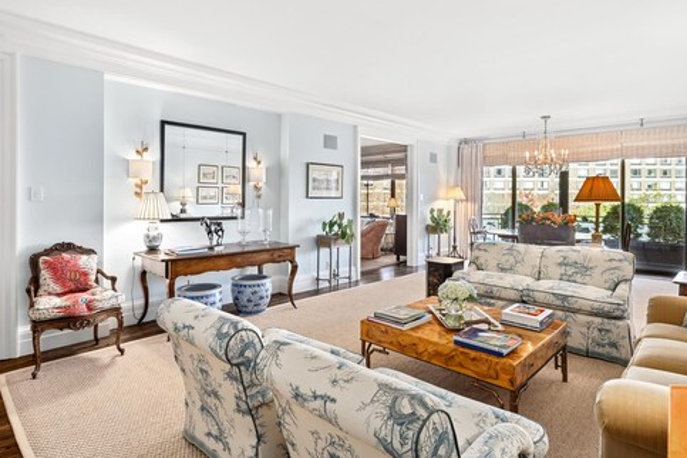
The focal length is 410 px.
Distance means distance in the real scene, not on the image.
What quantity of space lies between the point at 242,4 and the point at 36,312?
2.69 meters

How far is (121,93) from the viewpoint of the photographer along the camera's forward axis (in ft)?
12.7

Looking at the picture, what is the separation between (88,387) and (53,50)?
2705mm

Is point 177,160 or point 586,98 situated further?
point 586,98

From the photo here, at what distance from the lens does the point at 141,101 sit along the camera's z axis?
13.3ft

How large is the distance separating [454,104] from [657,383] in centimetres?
464

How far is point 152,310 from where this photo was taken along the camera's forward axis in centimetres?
429

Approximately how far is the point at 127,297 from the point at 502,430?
12.6 feet

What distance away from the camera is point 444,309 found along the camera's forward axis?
10.0 ft

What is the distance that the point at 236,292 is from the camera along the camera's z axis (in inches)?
175

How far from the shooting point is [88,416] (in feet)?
7.85

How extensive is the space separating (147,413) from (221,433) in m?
0.81

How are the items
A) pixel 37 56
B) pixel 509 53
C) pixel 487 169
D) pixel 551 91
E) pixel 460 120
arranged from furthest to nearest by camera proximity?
pixel 487 169 > pixel 460 120 > pixel 551 91 > pixel 509 53 > pixel 37 56

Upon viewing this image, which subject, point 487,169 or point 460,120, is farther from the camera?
point 487,169

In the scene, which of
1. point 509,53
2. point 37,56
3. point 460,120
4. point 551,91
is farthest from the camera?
point 460,120

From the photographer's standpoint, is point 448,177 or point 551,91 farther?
point 448,177

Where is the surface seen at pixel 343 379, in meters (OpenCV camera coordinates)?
(0.00, 0.40, 1.12)

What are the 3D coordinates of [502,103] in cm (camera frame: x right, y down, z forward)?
(223, -180, 591)

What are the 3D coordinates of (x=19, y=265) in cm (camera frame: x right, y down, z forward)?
(-267, 30, 317)

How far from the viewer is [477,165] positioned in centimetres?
864

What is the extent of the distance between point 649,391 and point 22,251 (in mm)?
4102

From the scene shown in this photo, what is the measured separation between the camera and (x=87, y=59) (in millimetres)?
3371

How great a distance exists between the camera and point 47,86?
10.5 ft
